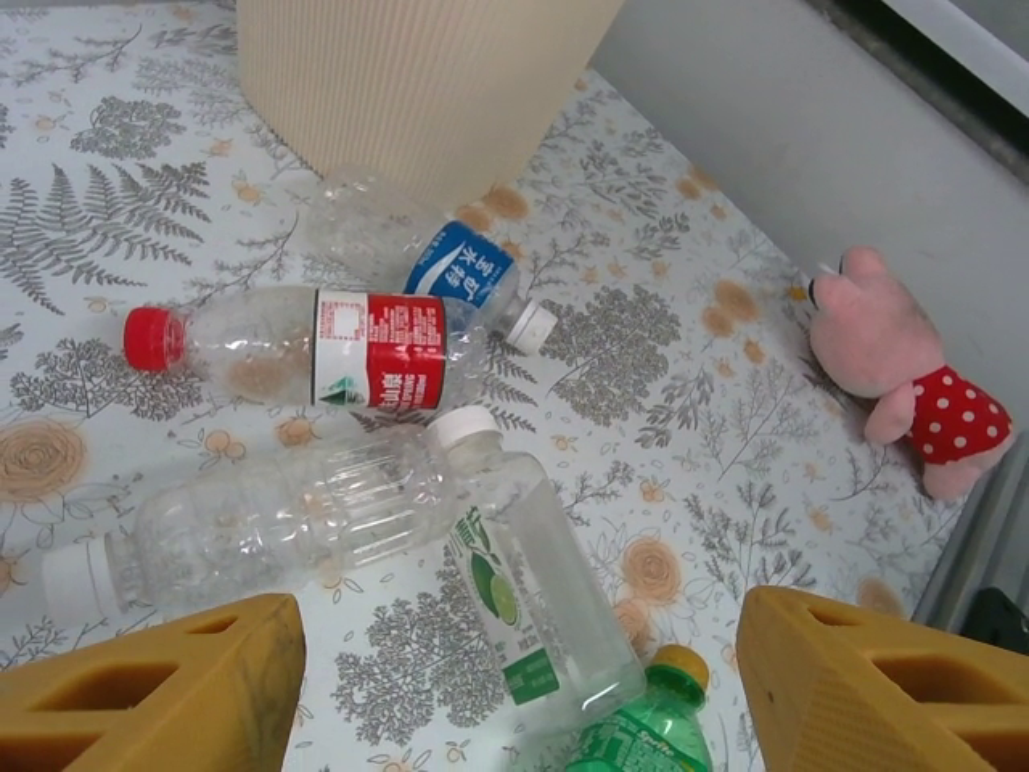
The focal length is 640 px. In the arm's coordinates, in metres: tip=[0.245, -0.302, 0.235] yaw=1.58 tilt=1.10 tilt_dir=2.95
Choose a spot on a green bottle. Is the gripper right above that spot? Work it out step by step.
Green bottle: at (651, 735)
Going straight down, the gripper lands at: (327, 758)
Gap right in the picture ≈ 0.132 m
Gap up in the picture ≈ 0.010 m
Picture right, in the arm's axes = (cos(yaw), sin(yaw)) = (cos(1.58), sin(1.58)) = (-0.009, 1.000)
Picture up, in the arm's axes = (-sin(yaw), cos(yaw)) = (-1.000, -0.009)
Move = gap right × picture right + gap up × picture up = 0.132 × (-0.009, 1.000) + 0.010 × (-1.000, -0.009) = (-0.011, 0.132) m
New position = tip + move = (0.245, -0.302) + (-0.011, 0.132) = (0.234, -0.170) m
Length of the move = √((-0.011)² + 0.132²) = 0.132 m
Lined up (within 0.02 m)? 0.132 ≥ 0.02, so no
